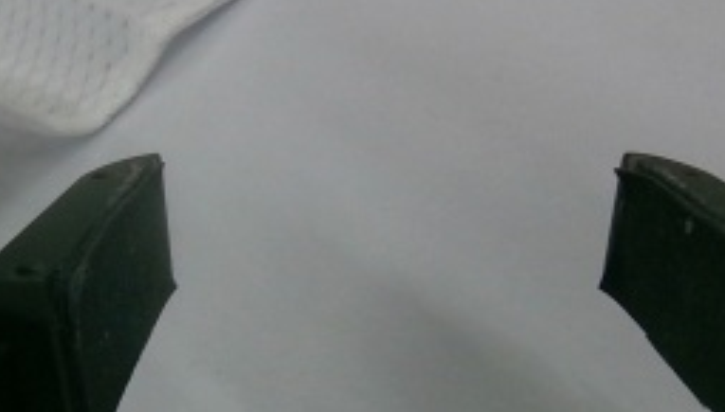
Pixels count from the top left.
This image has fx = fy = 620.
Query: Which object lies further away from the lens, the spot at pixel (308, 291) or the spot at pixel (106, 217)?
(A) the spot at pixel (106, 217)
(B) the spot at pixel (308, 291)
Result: B
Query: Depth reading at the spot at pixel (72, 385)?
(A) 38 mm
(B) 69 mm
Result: B
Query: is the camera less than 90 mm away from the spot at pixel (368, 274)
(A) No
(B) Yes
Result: A
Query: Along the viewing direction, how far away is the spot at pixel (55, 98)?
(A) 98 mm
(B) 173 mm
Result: B
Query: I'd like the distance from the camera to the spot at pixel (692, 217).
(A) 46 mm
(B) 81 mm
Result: B
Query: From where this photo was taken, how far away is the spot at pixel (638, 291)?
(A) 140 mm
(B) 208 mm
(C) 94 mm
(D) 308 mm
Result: C
